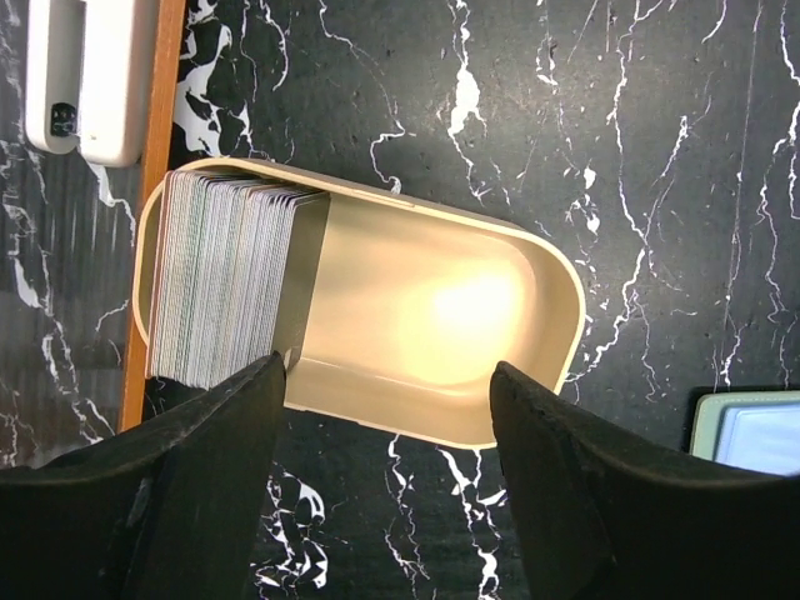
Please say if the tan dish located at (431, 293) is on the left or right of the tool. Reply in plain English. To line up with the tan dish located at (431, 293), the gripper must shift right.
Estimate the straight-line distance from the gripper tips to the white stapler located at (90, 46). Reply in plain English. Distance from the claw tips to the white stapler located at (90, 46) is estimated at 176 millimeters.
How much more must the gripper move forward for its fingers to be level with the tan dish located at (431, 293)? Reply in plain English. In the pointing direction, the distance still to close between the jaws and the tan dish located at (431, 293) is 80 millimeters.
